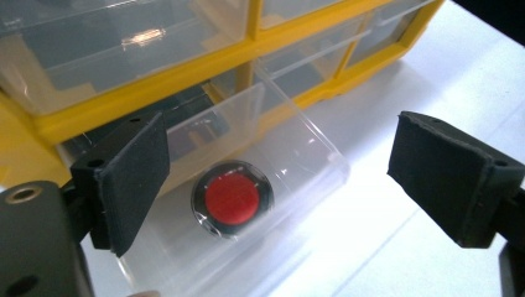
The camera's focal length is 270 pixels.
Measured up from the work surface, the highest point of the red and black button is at 37 millimetres.
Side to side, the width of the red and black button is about 57 millimetres.
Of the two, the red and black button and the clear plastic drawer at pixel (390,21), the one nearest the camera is the red and black button.
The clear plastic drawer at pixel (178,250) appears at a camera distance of 210 millimetres.
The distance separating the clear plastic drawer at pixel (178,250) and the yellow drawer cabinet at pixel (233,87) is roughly 136 millimetres.
